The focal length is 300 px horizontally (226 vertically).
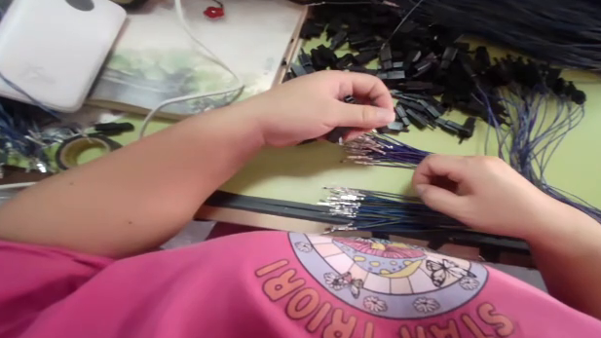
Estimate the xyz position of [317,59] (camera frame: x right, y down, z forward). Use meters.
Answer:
(0.020, -0.156, 0.334)

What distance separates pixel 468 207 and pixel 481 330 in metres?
0.105

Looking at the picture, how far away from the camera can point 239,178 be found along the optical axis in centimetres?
31.3

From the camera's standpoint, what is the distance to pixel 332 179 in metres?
0.306

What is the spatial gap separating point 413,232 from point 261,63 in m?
0.270

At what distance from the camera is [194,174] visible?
235 millimetres

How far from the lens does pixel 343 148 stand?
0.315 metres

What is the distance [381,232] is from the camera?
288mm

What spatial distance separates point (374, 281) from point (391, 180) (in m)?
0.155

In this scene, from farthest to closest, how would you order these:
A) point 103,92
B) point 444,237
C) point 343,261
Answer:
1. point 103,92
2. point 444,237
3. point 343,261

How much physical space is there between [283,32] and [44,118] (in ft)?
0.866

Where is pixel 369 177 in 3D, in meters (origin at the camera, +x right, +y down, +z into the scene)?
(0.071, 0.012, 0.305)

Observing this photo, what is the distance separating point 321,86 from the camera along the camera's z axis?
223mm

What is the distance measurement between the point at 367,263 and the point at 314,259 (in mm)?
34

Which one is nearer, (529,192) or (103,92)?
(529,192)

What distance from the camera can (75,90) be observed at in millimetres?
306

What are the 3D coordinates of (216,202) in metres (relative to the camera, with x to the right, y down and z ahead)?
(-0.081, 0.044, 0.311)

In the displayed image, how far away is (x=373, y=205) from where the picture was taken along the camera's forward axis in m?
0.292

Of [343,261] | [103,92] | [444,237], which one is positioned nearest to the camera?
[343,261]

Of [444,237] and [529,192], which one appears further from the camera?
[444,237]

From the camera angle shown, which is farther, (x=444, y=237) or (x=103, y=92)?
(x=103, y=92)

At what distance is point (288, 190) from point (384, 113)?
136 mm

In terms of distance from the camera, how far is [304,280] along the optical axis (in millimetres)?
169
